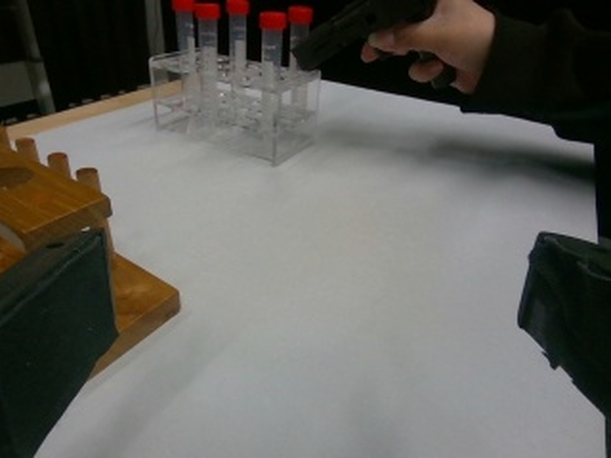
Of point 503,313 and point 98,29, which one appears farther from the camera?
point 98,29

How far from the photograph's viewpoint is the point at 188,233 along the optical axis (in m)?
0.288

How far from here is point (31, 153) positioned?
221mm

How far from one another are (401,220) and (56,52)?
91.43 inches

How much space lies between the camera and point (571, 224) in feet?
1.096

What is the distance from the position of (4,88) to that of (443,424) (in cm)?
188.9

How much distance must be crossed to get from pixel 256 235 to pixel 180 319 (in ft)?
0.297

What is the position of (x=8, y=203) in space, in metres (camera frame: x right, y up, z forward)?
(-0.110, 0.010, 0.146)

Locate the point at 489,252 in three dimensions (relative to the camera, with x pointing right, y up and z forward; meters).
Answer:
(0.127, -0.017, 0.296)

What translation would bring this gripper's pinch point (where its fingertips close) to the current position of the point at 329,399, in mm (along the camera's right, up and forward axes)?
(9, -69, 74)

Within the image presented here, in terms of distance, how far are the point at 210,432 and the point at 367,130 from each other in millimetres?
390

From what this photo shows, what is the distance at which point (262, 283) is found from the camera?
9.88 inches

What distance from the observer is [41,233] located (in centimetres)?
13.7

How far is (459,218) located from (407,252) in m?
0.070

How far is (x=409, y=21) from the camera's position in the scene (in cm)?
35.7

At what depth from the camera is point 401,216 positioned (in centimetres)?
33.0

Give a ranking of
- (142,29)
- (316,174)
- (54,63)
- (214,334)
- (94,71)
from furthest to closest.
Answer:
(142,29) > (94,71) > (54,63) > (316,174) > (214,334)

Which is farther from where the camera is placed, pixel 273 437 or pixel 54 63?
pixel 54 63

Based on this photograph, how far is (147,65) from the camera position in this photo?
8.233ft

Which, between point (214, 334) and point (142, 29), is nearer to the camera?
point (214, 334)

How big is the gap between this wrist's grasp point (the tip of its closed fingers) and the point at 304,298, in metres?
0.133

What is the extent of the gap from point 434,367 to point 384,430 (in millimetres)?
46

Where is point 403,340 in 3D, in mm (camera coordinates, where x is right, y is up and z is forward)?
(51, -59, 221)

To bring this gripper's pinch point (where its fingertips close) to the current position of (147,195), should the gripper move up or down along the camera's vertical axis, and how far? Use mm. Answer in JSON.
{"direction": "up", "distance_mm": 35}

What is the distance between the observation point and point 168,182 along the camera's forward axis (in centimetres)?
34.7

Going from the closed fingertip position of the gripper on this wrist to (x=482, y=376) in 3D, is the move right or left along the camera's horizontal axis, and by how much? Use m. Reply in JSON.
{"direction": "right", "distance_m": 0.083}

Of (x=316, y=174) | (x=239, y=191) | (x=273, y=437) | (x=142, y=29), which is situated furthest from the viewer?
(x=142, y=29)
